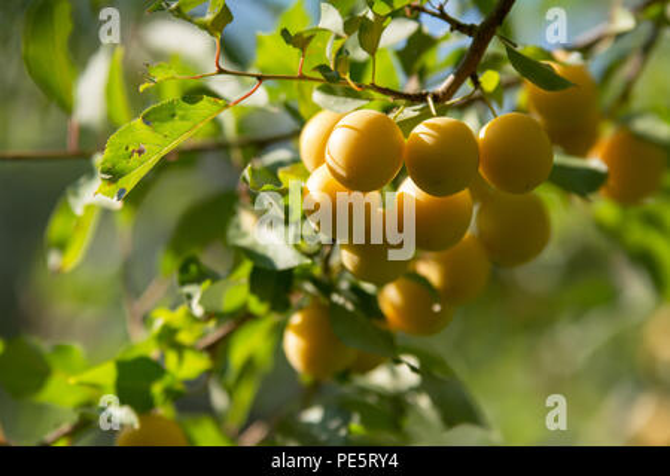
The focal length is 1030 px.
[INFO] the thin brown branch at <221, 333> width estimate: 5 millimeters
[INFO] longest extent of the cluster of yellow plums at <451, 203>: 131 millimeters
[INFO] estimated width of the ripe mirabelle plum at <365, 150>: 25 millimeters
